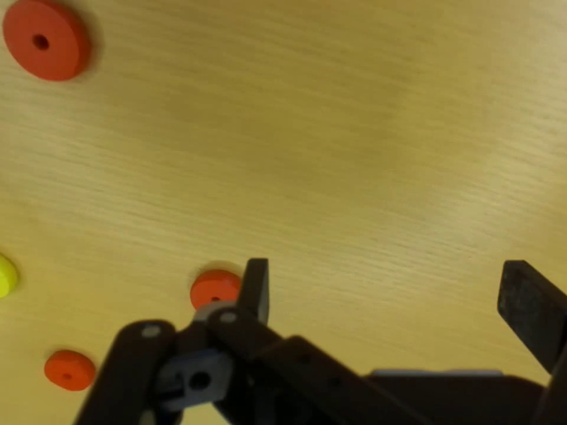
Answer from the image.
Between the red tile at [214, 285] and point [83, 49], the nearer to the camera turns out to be point [83, 49].
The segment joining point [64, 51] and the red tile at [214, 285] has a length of 15.4 centimeters.
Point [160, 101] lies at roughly 22.9 centimeters from the camera.
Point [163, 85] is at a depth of 22.4 centimeters.
